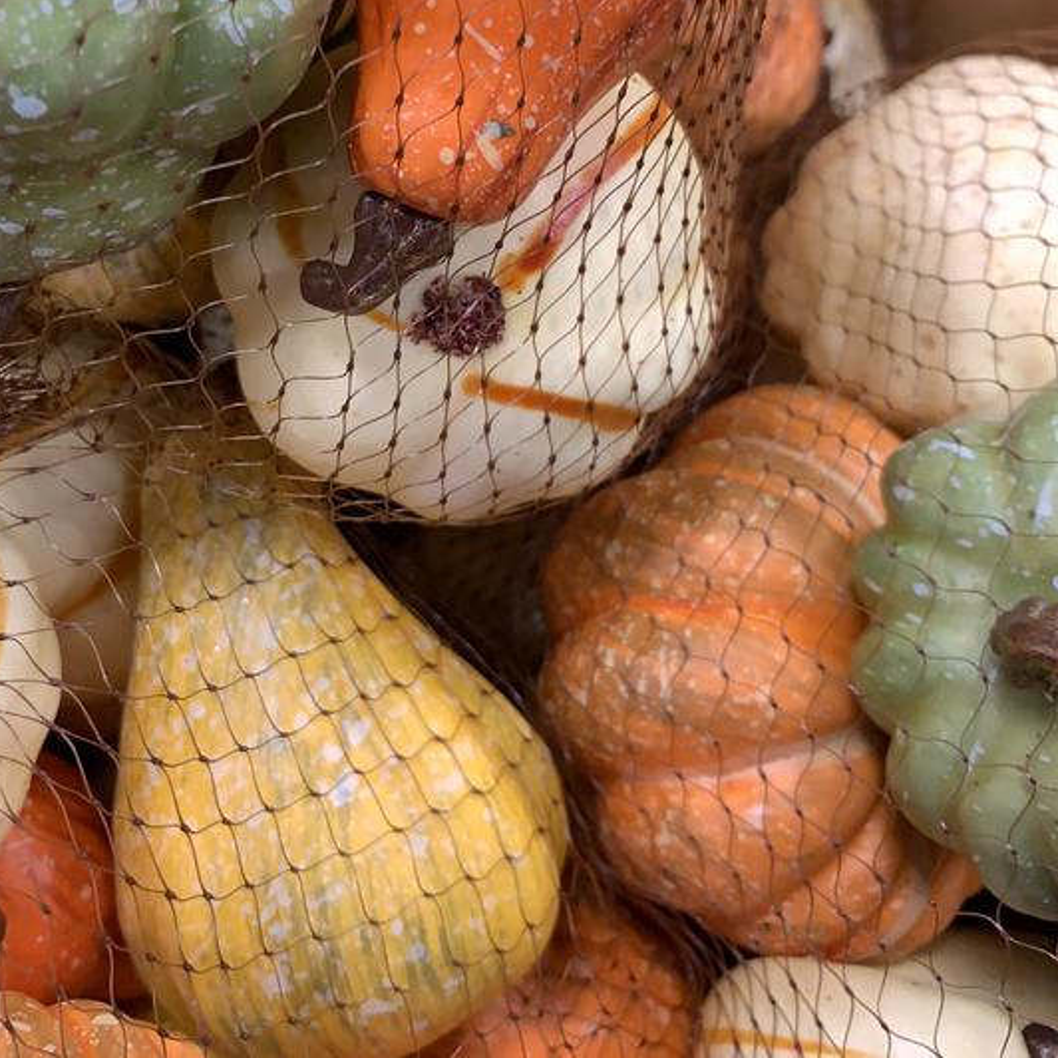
distance camera the orange gourd located at x=740, y=685
Answer: Roughly 333 mm
If I drew a straight line from the orange gourd located at x=740, y=685 to pixel x=774, y=96, how long would it be?
Answer: Roughly 121 mm
Note to self: check how much farther pixel x=774, y=96 is from the camera than pixel x=949, y=486.
Answer: Roughly 75 mm
Camera distance of pixel x=814, y=543?
Answer: Roughly 348 mm
From the viewpoint of this shot, is pixel x=677, y=585 under 210 mm away?
Answer: No
